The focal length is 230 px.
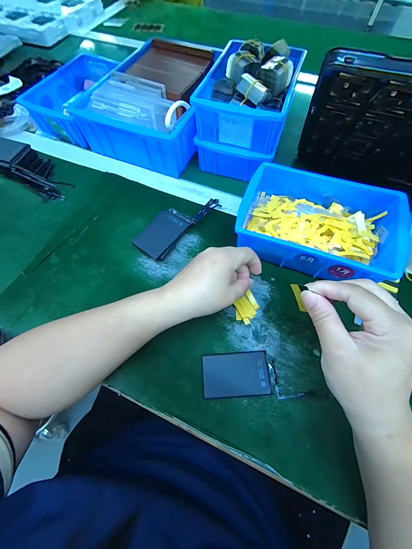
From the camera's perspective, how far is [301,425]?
249mm

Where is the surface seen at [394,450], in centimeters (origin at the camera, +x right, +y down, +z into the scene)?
(12.8, 11.9, 15.5)

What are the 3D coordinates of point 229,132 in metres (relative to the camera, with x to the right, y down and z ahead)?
(0.035, -0.213, 0.341)

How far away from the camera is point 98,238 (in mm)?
360

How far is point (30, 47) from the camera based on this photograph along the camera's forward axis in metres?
0.668

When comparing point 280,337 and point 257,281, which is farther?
point 257,281

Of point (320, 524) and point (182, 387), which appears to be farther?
point (320, 524)

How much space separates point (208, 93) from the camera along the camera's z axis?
35.4 centimetres

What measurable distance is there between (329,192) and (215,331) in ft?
0.879

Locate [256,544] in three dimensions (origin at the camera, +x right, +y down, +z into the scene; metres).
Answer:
(0.053, 0.287, 0.242)

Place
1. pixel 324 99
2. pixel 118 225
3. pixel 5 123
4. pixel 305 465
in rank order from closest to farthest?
pixel 305 465, pixel 324 99, pixel 118 225, pixel 5 123

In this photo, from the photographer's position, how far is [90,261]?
34.3cm

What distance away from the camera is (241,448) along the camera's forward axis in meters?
0.239

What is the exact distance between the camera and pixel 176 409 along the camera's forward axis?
0.840ft

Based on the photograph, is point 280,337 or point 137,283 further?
point 137,283

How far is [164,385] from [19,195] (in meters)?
0.416

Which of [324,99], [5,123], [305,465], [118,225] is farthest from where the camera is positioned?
[5,123]

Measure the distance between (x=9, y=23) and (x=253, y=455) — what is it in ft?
4.097

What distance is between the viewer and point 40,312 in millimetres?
310

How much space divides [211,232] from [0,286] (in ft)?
1.040

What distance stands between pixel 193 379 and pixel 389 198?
35.2 cm

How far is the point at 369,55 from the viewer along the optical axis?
0.200m

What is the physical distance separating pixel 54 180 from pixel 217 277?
1.248ft
